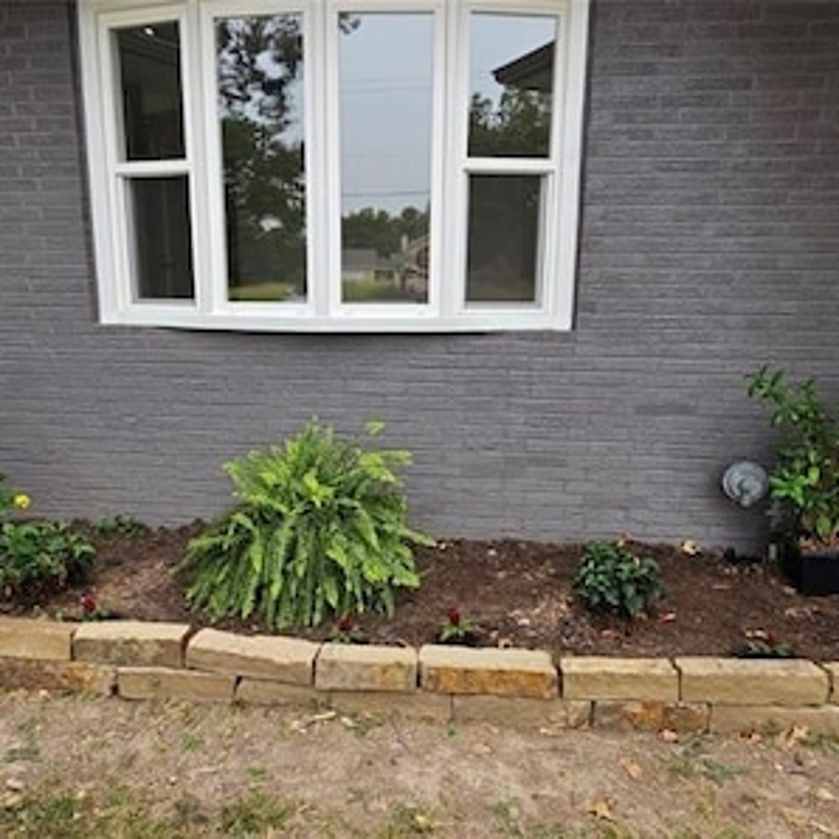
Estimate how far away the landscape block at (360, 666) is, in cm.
232.0
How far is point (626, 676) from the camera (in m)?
2.26
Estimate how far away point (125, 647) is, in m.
2.42
